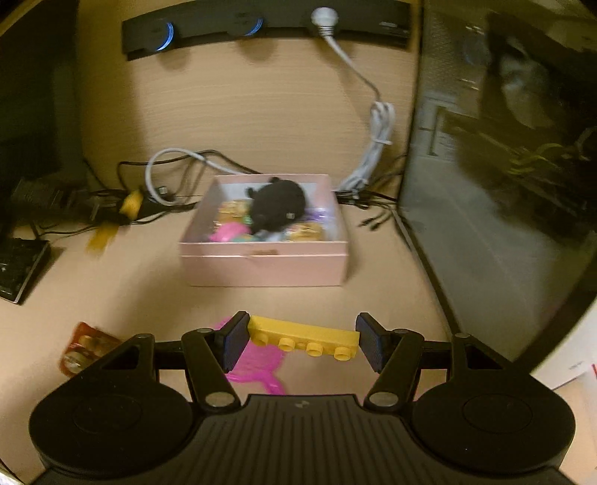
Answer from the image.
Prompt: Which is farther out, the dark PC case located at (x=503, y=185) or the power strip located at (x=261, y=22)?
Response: the power strip

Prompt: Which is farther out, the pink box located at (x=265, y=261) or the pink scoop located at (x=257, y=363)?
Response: the pink box

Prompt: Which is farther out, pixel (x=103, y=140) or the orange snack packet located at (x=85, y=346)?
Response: pixel (x=103, y=140)

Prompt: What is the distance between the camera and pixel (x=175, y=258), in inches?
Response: 15.6 inches

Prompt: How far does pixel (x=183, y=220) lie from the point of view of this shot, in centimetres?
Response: 47.6 centimetres

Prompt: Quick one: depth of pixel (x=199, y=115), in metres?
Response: 0.432 metres

